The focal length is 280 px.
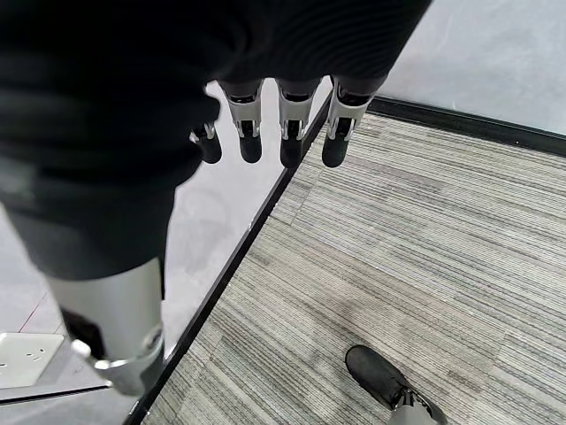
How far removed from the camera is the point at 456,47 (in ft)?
1.73

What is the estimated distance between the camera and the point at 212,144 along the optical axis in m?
0.16

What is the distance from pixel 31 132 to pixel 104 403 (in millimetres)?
721

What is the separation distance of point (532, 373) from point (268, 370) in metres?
0.49

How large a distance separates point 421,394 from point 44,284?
0.66m

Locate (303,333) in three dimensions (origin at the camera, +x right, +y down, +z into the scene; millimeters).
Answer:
(79, 244, 635)

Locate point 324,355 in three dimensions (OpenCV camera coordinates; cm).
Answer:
(11.9, 28.0, 60.5)

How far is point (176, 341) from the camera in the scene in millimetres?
680

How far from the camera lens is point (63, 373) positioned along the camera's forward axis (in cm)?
47.2

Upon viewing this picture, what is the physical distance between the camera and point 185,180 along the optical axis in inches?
2.74

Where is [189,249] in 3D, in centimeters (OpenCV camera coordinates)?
(-16.8, 5.0, 59.4)

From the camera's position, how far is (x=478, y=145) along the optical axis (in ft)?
2.11

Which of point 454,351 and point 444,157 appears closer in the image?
point 454,351

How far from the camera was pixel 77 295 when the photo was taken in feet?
0.21

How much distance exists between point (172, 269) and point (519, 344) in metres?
0.66

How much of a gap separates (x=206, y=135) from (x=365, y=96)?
0.08 meters

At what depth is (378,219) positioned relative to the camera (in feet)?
2.19

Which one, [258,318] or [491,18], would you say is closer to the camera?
[491,18]

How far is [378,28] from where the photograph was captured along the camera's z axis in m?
0.06

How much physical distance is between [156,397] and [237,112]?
78.5 centimetres
